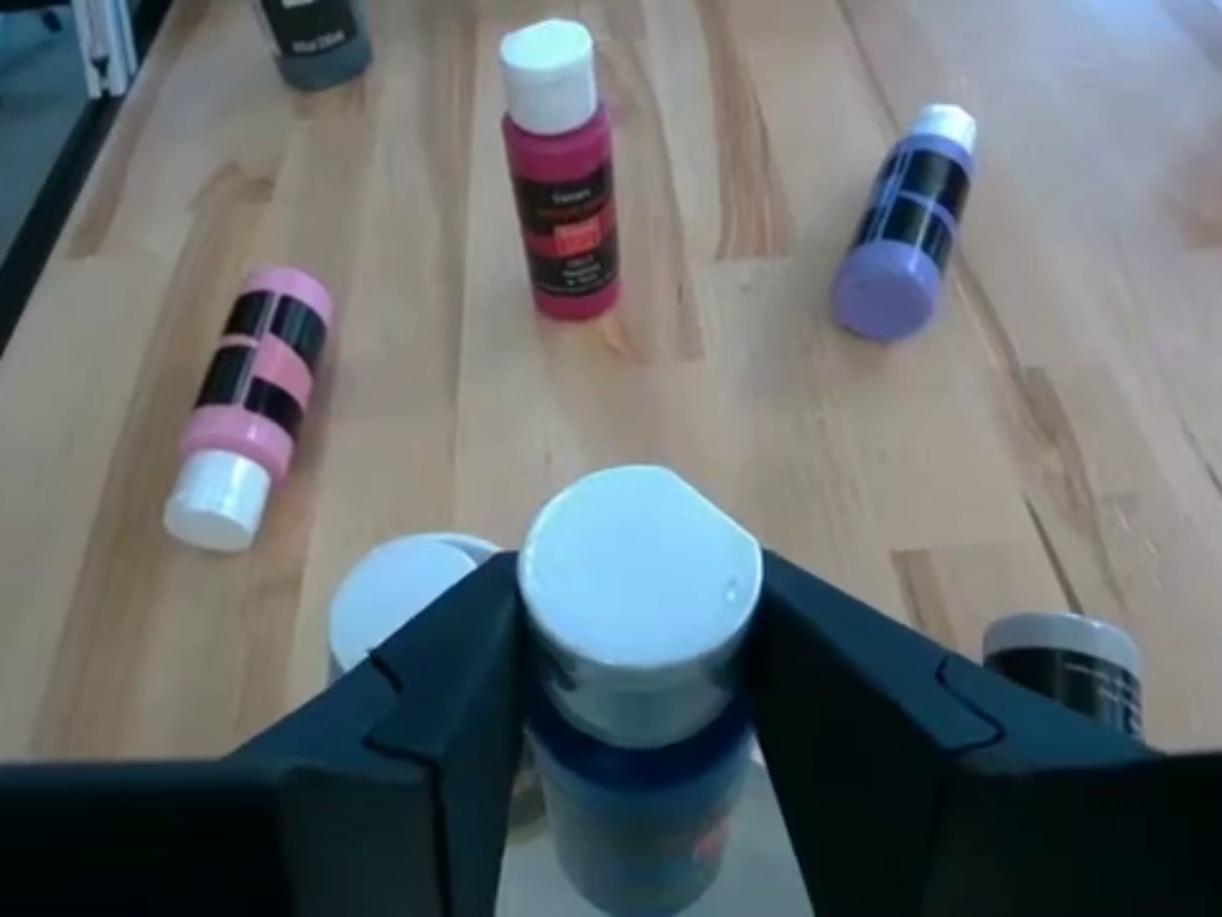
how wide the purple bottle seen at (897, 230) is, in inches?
1.3 inches

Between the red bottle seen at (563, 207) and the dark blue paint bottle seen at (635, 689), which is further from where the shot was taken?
the red bottle

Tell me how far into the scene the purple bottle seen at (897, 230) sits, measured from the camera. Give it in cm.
27.3 centimetres

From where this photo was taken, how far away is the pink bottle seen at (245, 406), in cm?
25.9 centimetres

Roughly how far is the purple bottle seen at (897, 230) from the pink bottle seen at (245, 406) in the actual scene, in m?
0.218 metres

